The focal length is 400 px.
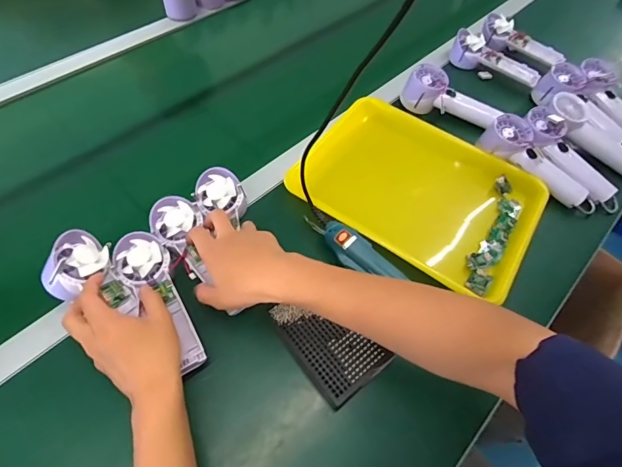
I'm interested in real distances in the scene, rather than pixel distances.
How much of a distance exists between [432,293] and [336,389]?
0.161 metres

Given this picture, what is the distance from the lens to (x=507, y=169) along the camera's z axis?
0.619 metres

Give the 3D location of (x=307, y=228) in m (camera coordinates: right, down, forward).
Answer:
(-0.006, -0.008, 0.566)

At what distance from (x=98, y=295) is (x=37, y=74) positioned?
0.591 metres

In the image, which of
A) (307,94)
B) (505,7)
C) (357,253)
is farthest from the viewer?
(505,7)

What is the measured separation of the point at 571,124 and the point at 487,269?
303mm

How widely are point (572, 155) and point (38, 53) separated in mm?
1198

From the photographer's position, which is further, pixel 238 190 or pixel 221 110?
pixel 221 110

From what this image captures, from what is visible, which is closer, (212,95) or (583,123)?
(583,123)

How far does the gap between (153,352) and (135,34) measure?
0.729 m

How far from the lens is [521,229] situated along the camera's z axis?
57.0cm

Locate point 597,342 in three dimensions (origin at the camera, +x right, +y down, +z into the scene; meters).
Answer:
(0.613, 0.231, 0.870)

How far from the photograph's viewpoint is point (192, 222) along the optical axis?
0.506 metres

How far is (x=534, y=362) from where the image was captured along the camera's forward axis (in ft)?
1.099

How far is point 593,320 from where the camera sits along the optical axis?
86.8cm

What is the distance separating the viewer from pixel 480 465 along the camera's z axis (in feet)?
1.877

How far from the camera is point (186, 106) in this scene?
3.401 ft

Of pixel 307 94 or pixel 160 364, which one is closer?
pixel 160 364

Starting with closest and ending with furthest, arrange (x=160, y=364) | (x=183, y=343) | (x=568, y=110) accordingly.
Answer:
(x=160, y=364) → (x=183, y=343) → (x=568, y=110)

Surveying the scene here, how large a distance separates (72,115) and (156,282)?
2.537 ft

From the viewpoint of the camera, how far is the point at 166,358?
394 millimetres

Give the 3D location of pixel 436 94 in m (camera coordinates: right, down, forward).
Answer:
(0.211, -0.235, 0.662)

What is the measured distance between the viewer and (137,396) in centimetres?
37.3
